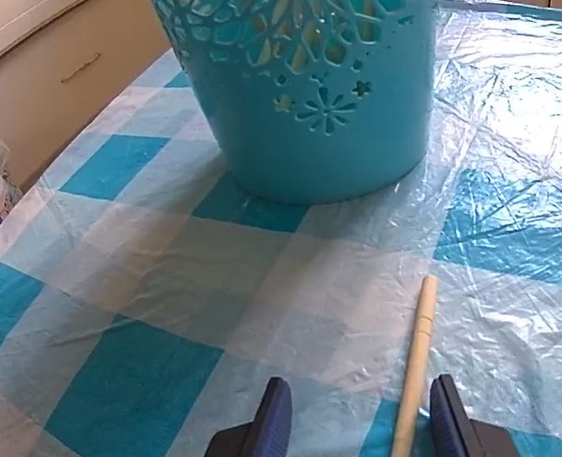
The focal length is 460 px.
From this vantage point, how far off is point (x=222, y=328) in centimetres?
15.9
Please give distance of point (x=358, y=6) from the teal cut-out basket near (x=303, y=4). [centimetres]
1.8
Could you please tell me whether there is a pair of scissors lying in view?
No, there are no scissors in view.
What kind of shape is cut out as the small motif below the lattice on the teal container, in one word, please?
Flower
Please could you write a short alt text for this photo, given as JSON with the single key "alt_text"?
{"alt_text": "A gripper's two dark fingertips near a thin wooden stick on a covered table, with a teal container behind."}
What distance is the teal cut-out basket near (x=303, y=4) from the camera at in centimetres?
13.1
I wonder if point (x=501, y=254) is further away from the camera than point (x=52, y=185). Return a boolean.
false
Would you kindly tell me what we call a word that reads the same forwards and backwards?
A palindrome
